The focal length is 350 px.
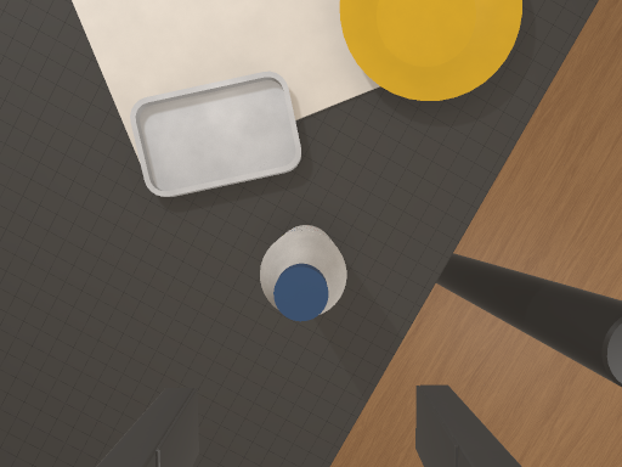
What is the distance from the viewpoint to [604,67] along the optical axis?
4.134 feet

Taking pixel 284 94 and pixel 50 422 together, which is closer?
pixel 284 94

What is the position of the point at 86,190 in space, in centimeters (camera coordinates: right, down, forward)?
(-24.3, -4.7, 38.2)

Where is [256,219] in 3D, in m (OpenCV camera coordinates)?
(-0.059, -0.015, 0.384)

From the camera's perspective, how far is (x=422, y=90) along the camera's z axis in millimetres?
359

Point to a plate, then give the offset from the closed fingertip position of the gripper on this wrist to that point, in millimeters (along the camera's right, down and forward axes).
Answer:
(430, 43), offset (126, -257, 253)

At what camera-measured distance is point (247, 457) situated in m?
0.399

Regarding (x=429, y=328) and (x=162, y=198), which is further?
(x=429, y=328)

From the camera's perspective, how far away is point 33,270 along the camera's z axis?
1.268 ft

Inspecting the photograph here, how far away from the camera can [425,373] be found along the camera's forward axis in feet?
4.346

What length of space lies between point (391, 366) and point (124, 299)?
1.146m

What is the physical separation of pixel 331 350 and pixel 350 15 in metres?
0.352

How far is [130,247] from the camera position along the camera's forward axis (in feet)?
1.264

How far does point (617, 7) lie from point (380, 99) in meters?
1.487

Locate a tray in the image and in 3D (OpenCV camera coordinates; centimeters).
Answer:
(216, 134), at (-10.0, -10.5, 37.3)

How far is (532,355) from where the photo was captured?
4.335ft

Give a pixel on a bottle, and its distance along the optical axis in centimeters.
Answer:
[303,281], 19.1 centimeters

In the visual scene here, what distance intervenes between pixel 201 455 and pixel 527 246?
130.3 centimetres

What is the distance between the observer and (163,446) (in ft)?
0.280

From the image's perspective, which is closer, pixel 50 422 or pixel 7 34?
pixel 7 34
